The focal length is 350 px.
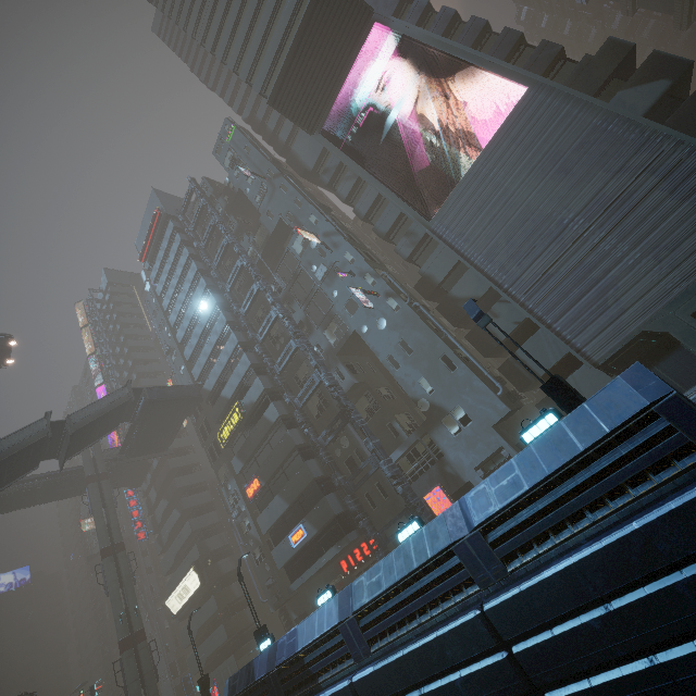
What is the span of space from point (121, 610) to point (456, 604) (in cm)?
4063

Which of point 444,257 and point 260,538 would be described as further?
point 260,538

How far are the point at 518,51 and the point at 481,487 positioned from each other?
88.4 feet

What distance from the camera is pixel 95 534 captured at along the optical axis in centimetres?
6781

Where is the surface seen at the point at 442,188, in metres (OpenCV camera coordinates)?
(11.40, -19.30, 42.16)

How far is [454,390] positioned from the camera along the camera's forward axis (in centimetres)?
2238

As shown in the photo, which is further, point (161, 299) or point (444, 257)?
point (161, 299)

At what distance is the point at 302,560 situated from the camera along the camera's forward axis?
27406mm

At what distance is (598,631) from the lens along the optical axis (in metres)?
7.11

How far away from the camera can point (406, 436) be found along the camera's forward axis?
26.3 m

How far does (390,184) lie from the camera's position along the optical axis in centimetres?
4341

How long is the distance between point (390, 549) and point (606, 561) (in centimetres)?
2100

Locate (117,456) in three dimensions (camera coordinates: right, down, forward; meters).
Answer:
(-27.26, 12.83, 41.25)

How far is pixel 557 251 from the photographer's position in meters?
17.5

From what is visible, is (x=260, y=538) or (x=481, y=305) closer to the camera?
(x=481, y=305)

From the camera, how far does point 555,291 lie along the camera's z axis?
17.5m

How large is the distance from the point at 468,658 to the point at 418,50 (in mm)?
35190

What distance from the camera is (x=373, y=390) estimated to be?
28453 mm

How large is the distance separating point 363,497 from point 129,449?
1152 inches

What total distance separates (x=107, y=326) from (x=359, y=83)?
61166 millimetres

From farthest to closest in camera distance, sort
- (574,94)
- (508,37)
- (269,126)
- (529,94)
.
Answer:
(269,126)
(508,37)
(529,94)
(574,94)

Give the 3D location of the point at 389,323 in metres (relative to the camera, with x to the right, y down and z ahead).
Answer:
(3.09, -1.81, 25.72)

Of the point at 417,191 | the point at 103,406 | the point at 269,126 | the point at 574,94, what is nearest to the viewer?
the point at 574,94
